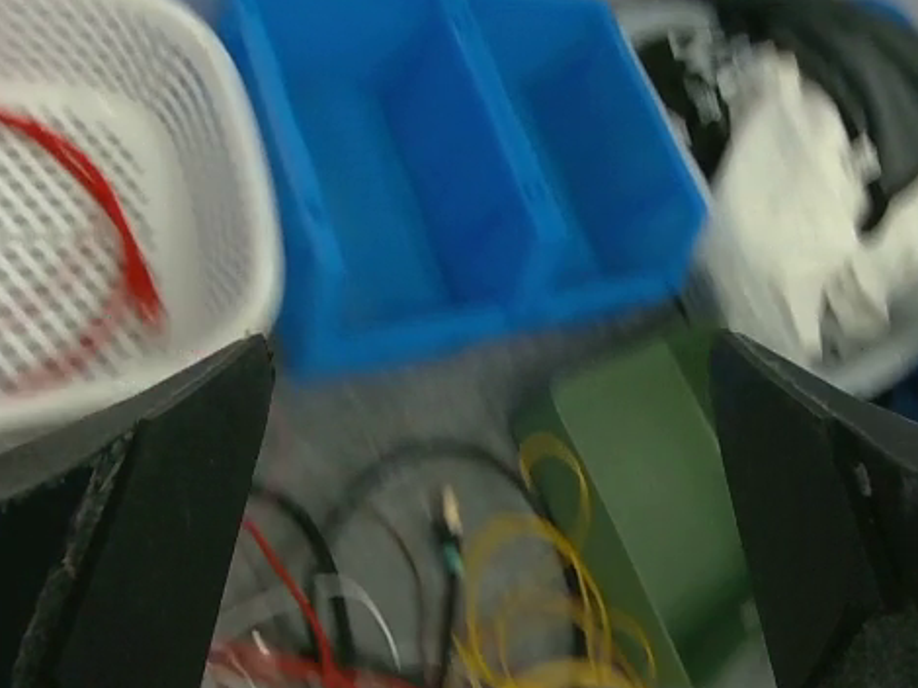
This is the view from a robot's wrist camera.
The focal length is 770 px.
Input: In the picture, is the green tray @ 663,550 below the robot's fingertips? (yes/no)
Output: Yes.
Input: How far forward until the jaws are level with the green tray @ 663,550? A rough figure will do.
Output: Still 10 cm.
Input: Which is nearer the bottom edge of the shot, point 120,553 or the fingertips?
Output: Point 120,553 is nearer the bottom of the shot than the fingertips.
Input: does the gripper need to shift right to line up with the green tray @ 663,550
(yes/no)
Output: yes
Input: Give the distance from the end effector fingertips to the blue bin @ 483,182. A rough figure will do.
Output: 34 cm in a straight line.
